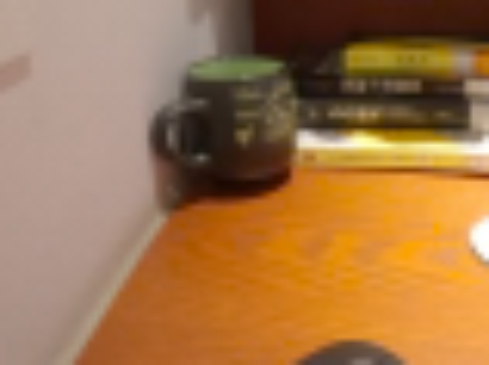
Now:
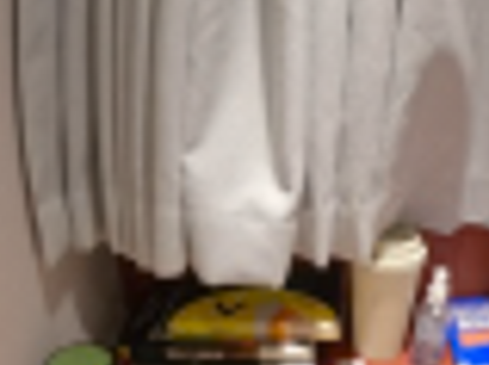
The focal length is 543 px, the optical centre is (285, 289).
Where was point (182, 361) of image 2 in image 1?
[365, 95]
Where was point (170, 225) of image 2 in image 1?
out of view
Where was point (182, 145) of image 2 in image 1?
out of view
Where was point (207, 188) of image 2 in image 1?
out of view
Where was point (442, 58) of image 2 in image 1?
out of view
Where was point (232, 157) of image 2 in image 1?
out of view
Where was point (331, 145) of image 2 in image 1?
out of view
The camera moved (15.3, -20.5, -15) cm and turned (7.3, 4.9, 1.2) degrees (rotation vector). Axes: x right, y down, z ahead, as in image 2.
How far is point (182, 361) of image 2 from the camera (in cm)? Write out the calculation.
Match in image 1: (365, 95)
Lens distortion: too large to triangulate
Depth ~ 64.3 cm
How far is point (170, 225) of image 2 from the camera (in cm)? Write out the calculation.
Match in image 1: out of view, so can't triangulate
Depth ~ 50.9 cm
